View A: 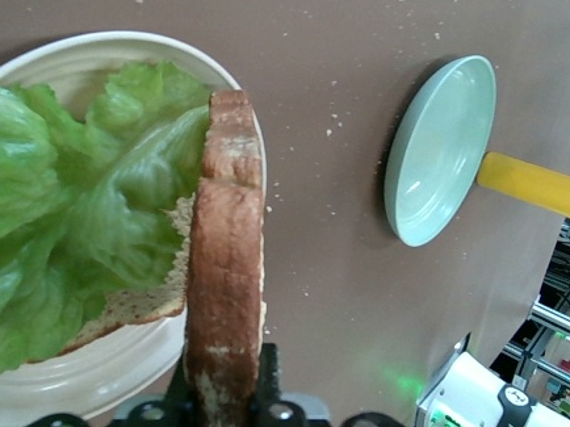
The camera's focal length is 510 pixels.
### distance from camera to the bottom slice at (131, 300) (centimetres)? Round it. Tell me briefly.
27 centimeters or so.

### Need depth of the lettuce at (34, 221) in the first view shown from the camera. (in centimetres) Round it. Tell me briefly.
19 centimeters or so.

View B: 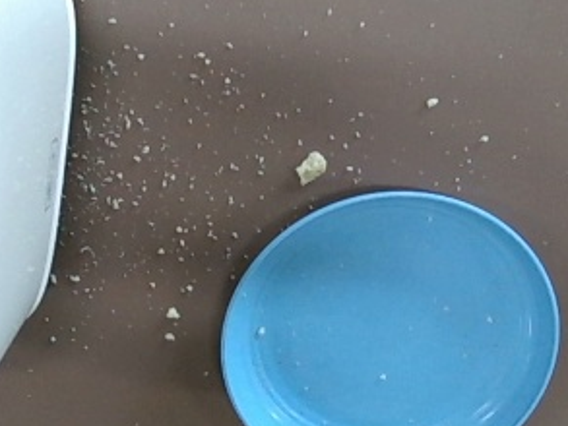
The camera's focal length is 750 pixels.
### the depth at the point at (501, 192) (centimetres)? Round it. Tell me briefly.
Estimated at 44 centimeters.

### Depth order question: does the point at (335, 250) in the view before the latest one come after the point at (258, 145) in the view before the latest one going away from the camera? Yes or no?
yes

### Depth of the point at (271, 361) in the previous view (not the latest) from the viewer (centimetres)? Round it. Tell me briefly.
15 centimeters from the camera.

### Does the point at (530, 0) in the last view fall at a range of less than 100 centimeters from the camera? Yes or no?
yes

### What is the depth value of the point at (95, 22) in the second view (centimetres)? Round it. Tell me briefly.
Approximately 39 centimeters.

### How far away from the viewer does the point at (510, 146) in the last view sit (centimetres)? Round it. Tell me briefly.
The camera is 43 centimeters from the point at (510, 146) in the last view.

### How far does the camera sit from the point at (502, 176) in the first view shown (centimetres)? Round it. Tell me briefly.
Estimated at 67 centimeters.

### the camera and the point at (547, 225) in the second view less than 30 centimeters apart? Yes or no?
no

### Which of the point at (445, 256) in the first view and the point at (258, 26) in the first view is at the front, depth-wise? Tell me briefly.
The point at (258, 26) in the first view, by the look of it.

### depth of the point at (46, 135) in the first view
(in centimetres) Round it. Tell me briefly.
18 centimeters, roughly.

